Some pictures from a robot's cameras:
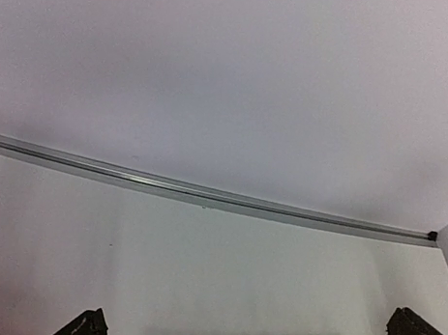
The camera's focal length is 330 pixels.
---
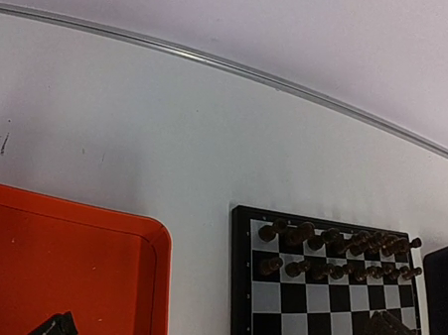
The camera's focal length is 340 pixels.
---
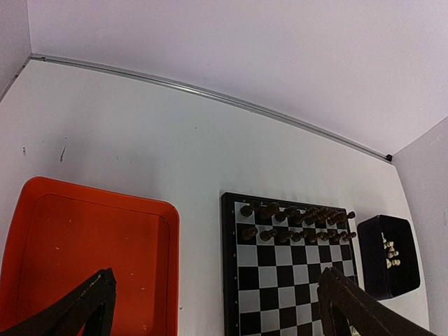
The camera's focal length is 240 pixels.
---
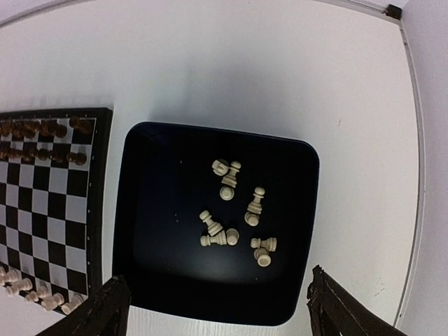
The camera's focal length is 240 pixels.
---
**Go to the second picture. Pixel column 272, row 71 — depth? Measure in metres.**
0.514

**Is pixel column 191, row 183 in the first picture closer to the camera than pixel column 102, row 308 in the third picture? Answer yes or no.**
no

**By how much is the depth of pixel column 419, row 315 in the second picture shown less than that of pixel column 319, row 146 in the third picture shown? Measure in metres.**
0.158

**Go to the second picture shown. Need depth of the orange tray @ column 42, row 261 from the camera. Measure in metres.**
0.252

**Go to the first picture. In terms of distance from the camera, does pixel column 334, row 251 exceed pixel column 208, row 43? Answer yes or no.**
yes

